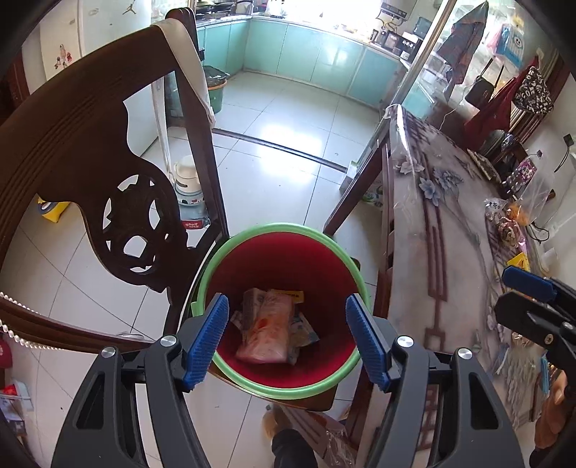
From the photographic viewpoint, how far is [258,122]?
1516 millimetres

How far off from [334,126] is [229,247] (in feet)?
5.833

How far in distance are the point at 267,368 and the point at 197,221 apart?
35.5 cm

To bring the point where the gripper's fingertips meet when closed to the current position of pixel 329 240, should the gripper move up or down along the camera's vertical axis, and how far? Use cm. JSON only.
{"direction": "up", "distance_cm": 3.8}

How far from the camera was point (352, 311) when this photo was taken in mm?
107

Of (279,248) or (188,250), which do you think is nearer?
(279,248)

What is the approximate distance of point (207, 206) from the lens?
0.472m

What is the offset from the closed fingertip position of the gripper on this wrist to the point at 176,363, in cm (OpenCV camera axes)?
(-4.1, 1.0, -6.6)

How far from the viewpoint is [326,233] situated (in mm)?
1145

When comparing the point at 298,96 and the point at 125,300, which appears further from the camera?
the point at 298,96

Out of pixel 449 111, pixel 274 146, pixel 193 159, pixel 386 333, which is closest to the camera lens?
pixel 386 333

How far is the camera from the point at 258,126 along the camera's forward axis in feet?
4.883

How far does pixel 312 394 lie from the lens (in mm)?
223

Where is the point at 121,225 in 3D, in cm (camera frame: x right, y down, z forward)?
(-21.0, -2.2, 21.9)

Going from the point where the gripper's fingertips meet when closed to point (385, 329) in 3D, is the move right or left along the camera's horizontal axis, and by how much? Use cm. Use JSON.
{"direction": "right", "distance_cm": 4.3}

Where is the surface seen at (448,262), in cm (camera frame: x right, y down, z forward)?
(24.6, 3.1, 27.5)

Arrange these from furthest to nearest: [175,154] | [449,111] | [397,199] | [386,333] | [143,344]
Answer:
[175,154] > [449,111] > [397,199] > [143,344] > [386,333]

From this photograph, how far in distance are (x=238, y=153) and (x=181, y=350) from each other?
141.9 cm

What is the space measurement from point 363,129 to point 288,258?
1903 mm

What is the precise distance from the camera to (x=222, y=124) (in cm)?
143.8

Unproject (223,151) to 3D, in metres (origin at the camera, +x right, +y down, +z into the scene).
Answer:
(-0.420, -0.585, 1.301)

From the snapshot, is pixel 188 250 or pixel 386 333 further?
pixel 188 250

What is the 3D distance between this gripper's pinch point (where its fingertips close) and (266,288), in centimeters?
34.4

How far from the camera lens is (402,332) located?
225mm

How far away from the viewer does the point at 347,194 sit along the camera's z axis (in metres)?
0.874

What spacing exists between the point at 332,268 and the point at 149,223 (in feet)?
0.955

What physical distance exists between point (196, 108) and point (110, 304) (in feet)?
3.214
